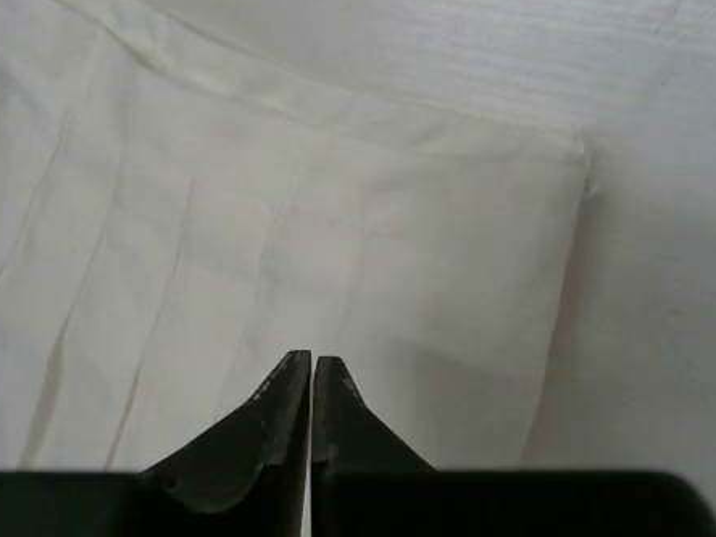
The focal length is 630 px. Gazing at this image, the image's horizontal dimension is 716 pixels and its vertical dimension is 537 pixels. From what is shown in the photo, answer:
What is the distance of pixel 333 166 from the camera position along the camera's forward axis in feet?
0.742

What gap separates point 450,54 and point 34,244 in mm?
204

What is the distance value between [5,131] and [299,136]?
0.479 ft

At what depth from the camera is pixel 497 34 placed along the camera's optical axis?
7.80 inches

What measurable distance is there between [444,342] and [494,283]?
0.028 m

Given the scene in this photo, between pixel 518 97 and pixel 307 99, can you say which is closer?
pixel 518 97

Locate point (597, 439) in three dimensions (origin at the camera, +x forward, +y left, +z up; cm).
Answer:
(21.1, -8.0, -5.7)

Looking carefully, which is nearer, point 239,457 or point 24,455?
point 239,457

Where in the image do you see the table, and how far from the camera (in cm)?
(710, 66), 18.0 cm

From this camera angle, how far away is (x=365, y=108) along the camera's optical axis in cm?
21.8

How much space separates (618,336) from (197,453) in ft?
0.515

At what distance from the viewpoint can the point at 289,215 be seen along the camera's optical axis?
0.236 metres

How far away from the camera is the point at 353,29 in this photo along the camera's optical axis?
0.703 feet

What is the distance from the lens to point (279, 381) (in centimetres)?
12.1

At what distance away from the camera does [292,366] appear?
0.133 meters

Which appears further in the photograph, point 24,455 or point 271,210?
point 24,455

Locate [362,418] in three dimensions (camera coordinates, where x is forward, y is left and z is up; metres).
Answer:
(0.101, -0.001, -0.024)

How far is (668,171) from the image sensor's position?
0.618 feet

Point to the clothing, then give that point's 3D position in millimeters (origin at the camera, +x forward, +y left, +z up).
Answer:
[226,228], at (247, 52, 16)
